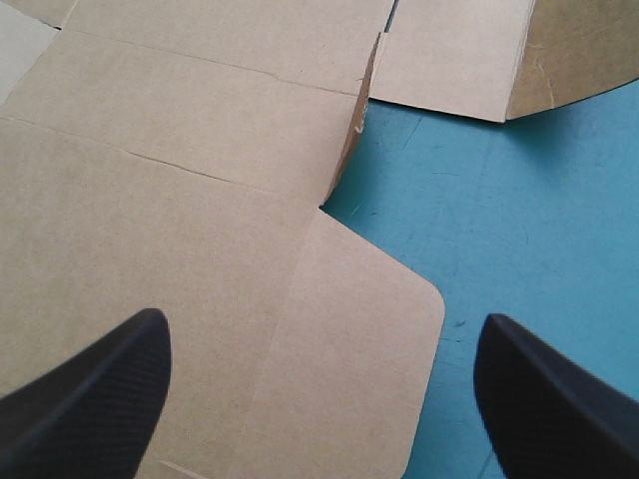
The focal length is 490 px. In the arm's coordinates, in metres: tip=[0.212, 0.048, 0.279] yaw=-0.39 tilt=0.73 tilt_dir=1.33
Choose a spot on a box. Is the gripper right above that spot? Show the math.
Box: pixel (200, 151)
Where the gripper would land: (357, 378)
Gap right in the image ~ -0.118 m
Gap up in the image ~ 0.162 m
Image right, in the arm's axes = (cos(yaw), sin(yaw)) = (cos(-0.39), sin(-0.39)) = (0.925, -0.380)
Image up, in the arm's axes = (-sin(yaw), cos(yaw)) = (0.380, 0.925)
Move = gap right * image right + gap up * image up = -0.118 * (0.925, -0.380) + 0.162 * (0.380, 0.925) = (-0.048, 0.195) m
New position = tip + move = (0.212, 0.048) + (-0.048, 0.195) = (0.164, 0.243) m
Length of the move = sqrt((-0.048)**2 + 0.195**2) = 0.201 m
Lined up (within 0.02 m)? 0.201 >= 0.02, so no
